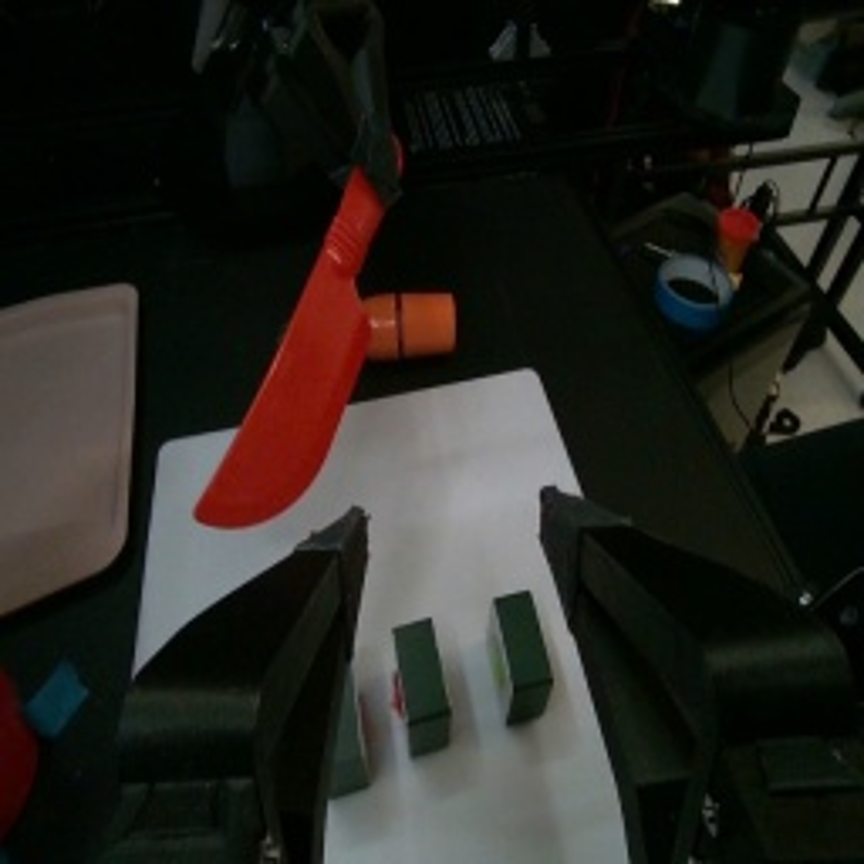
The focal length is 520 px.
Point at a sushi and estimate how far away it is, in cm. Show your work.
Position in the image: (423, 680)
Opposite edges: (396, 693), (442, 681)
Size in pixels = sqrt((442 - 396)^2 + (693 - 681)^2) = 48 px
Actual size: about 2.0 cm
Depth = focal length * actual size / size in pixels = 520 * 2.0 / 48 = 21.7 cm
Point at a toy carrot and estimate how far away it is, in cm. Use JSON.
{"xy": [413, 329], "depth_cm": 34.8}
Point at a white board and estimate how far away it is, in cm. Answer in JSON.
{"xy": [507, 457], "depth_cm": 32.6}
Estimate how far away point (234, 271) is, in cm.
42.7
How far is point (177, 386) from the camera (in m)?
0.364
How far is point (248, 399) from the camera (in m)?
0.358
